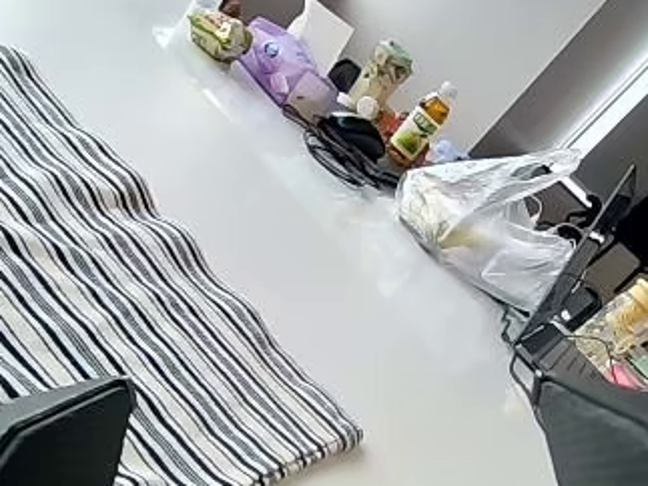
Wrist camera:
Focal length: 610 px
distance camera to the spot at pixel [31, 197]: 30.2 cm
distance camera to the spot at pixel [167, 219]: 36.8 cm
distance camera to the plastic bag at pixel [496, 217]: 81.3 cm
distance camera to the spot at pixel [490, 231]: 82.6 cm
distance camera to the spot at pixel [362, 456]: 31.5 cm
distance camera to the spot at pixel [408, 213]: 85.1 cm
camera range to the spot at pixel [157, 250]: 33.7 cm
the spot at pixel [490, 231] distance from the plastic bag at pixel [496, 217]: 2.2 cm
